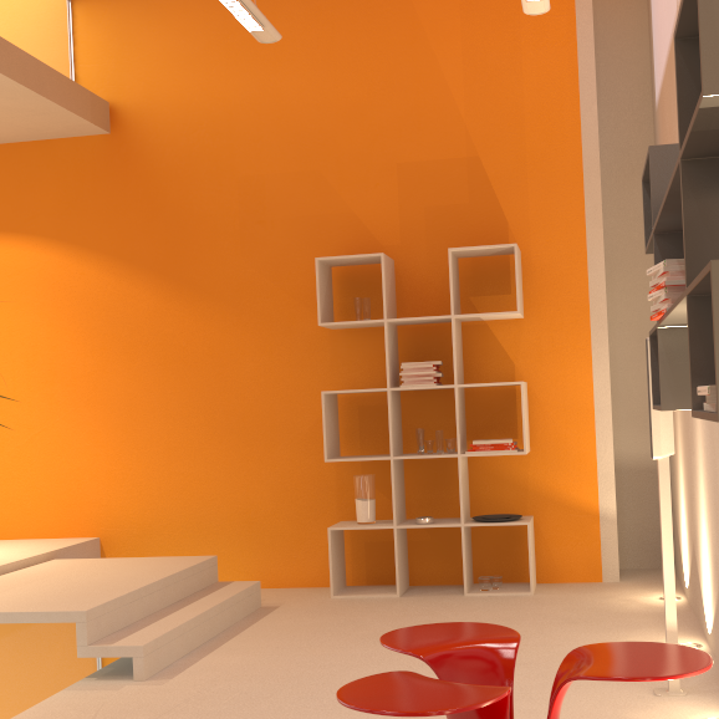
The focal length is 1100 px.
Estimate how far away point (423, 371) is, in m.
6.513
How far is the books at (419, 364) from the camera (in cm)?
651.6
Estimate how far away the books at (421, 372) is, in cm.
651.4
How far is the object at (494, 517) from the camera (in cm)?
644.0
